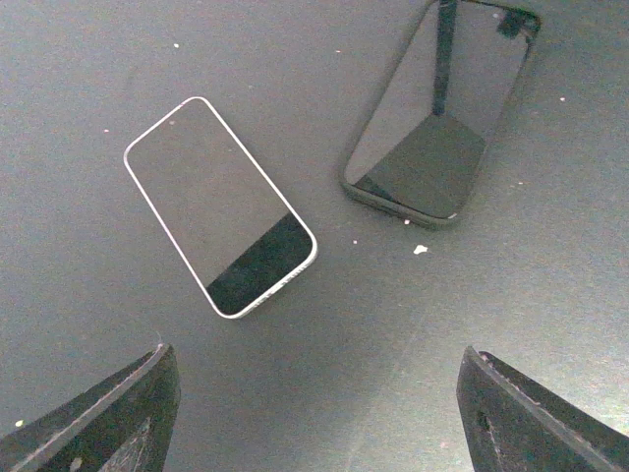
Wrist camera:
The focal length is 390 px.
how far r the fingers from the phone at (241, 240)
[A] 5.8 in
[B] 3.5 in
[A]
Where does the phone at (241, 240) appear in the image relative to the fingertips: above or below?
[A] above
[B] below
[A]
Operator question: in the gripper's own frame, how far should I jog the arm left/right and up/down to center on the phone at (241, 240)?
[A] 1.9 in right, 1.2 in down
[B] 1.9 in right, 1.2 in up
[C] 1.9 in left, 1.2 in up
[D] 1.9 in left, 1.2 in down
[D]
